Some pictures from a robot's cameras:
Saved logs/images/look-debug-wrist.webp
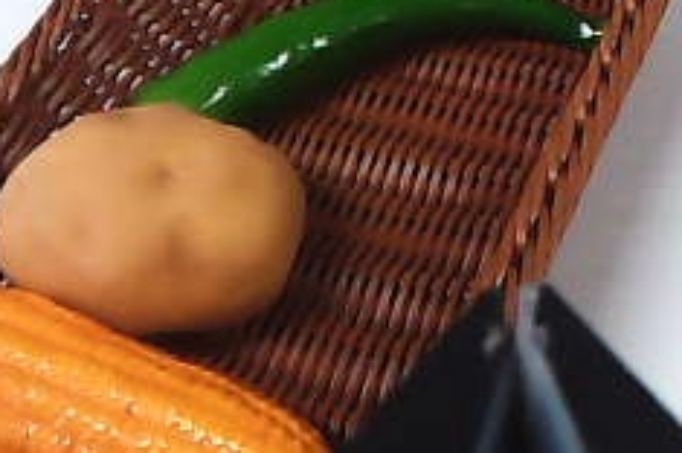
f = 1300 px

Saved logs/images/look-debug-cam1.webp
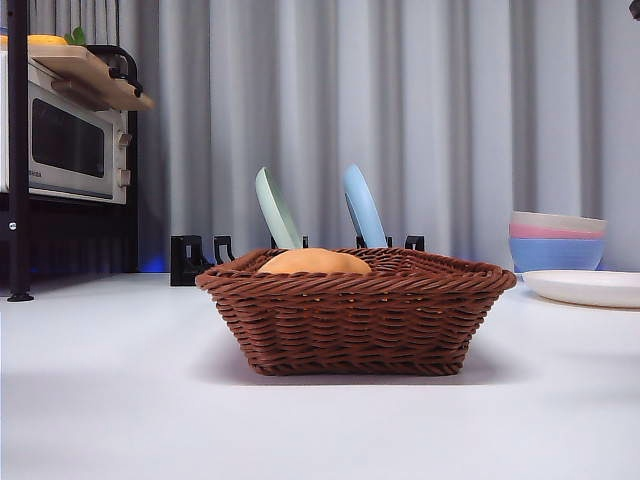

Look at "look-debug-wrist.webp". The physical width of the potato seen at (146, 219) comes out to 8.1 centimetres.
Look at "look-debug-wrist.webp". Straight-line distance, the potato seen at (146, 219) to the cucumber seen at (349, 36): 10.4 centimetres.
